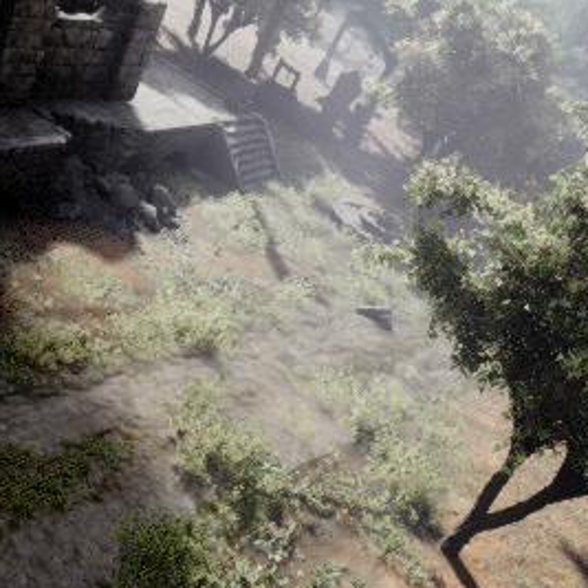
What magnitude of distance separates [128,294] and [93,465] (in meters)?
5.32

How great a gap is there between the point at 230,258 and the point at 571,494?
10.1 meters

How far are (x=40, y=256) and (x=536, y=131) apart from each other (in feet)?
76.7

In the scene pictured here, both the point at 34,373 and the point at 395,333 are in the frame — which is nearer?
the point at 34,373

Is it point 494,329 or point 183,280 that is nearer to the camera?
point 494,329

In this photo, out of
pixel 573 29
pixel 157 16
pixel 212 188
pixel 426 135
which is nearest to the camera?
pixel 157 16

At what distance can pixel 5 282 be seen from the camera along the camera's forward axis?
12.4m

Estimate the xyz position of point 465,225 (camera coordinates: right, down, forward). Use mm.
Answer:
(8228, -3286, 35181)

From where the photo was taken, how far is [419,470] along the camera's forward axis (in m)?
12.8

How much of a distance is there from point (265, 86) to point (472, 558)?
3010cm

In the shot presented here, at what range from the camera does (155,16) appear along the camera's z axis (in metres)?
18.9

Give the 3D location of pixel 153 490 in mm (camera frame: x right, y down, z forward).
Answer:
(-1989, 2734, 9613)

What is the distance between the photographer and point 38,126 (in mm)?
15315

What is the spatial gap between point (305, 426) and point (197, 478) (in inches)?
115

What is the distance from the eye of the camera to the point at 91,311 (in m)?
13.0

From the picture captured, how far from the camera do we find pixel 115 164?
17.8 meters

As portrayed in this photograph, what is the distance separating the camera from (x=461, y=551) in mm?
12210

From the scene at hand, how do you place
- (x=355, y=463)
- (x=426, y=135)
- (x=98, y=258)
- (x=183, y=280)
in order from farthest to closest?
(x=426, y=135) → (x=183, y=280) → (x=98, y=258) → (x=355, y=463)

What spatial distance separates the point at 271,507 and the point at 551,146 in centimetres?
2449

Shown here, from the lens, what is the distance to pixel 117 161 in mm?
17873

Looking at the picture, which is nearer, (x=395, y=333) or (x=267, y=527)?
(x=267, y=527)

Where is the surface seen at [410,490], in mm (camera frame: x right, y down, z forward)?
(2052, 3540, 12773)

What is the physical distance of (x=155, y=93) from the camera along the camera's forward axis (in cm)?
2215
